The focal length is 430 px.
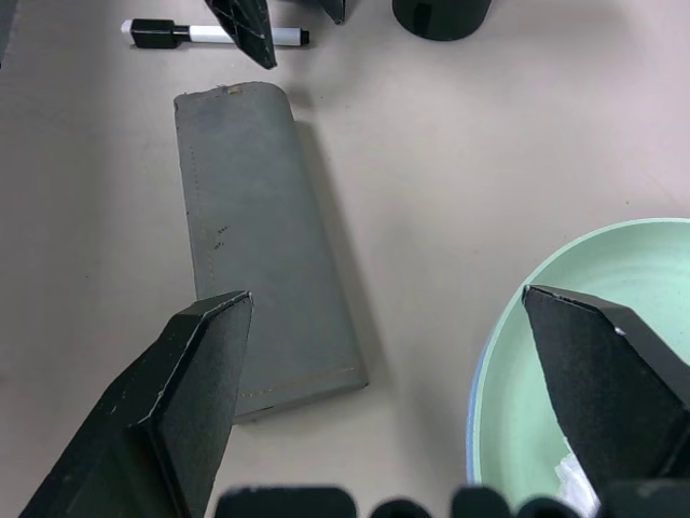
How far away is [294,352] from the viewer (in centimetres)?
12.9

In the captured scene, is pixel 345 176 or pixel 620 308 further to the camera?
pixel 345 176

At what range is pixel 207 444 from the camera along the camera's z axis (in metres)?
0.070

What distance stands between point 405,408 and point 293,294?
0.177ft

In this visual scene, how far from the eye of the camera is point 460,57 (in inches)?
8.01

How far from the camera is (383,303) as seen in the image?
0.519ft

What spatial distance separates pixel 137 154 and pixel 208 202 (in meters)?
0.050

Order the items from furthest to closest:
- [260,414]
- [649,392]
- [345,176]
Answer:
1. [345,176]
2. [260,414]
3. [649,392]

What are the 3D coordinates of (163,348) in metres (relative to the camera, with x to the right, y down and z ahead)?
(-0.028, 0.014, 0.067)

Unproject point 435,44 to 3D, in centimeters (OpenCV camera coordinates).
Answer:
(4.7, -10.4, 20.5)

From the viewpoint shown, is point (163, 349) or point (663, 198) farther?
point (663, 198)

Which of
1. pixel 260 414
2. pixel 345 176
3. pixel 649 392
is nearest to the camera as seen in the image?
pixel 649 392

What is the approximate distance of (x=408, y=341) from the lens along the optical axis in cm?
15.3

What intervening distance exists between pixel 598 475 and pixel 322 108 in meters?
0.164

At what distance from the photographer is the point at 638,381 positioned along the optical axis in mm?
63

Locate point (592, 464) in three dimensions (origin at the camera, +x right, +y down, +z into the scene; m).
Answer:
(0.044, 0.036, 0.074)

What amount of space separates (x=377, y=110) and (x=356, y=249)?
0.068 meters

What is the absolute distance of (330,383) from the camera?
0.128m

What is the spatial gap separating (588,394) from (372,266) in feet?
0.321

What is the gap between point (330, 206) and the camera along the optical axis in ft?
0.565

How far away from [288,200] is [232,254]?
1.10 inches

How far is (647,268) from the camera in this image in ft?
0.527
